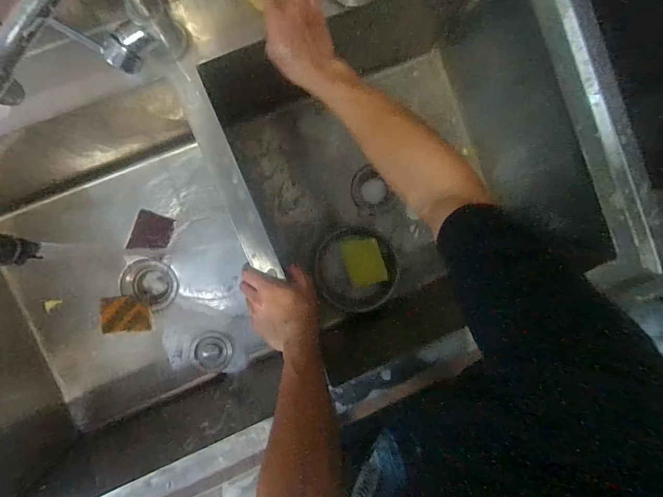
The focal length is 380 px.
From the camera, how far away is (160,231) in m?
0.817

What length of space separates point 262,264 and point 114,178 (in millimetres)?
449

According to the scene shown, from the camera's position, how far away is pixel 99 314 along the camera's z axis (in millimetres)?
804

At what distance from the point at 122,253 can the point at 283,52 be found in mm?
569

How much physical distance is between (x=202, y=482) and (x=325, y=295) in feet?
1.359

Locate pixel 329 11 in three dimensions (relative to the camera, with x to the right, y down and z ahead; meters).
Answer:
(-0.003, -0.347, 0.559)

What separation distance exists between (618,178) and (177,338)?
0.871 meters

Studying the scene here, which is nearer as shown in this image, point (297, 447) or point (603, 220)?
point (297, 447)

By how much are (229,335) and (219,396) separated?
126mm

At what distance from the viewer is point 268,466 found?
34.9 centimetres

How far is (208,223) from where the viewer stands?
828 millimetres

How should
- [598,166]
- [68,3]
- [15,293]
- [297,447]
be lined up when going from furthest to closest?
[15,293] → [598,166] → [68,3] → [297,447]

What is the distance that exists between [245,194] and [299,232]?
11.95 inches

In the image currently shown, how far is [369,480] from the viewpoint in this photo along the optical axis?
30.0 cm

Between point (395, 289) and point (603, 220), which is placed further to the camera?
point (395, 289)

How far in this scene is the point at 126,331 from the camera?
2.656 feet

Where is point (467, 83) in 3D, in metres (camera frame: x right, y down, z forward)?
(0.288, -0.349, 0.807)

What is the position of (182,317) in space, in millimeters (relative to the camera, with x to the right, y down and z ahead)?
(-323, 150, 827)

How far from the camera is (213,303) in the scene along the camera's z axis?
835 millimetres

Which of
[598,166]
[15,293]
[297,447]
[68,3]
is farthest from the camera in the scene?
[15,293]

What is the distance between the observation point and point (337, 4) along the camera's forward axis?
554 millimetres

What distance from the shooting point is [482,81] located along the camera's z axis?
0.771m

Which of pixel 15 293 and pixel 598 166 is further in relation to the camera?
pixel 15 293
